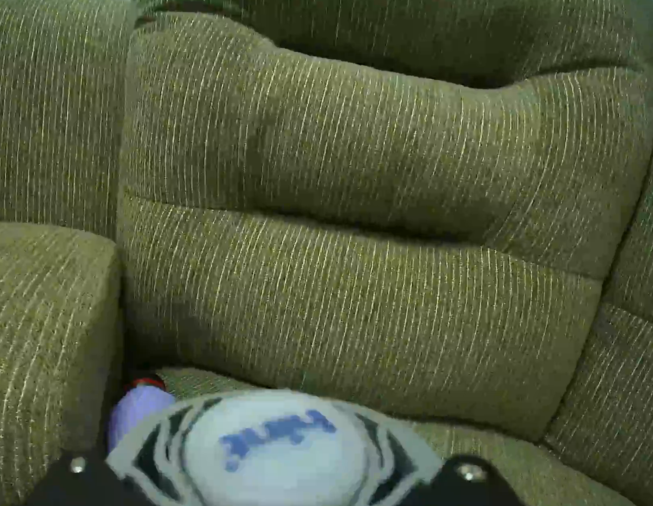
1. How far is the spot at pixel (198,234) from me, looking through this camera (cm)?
44.3
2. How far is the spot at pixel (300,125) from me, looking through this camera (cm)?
43.3
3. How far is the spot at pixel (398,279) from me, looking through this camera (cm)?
44.9
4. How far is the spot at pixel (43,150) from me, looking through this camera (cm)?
46.4
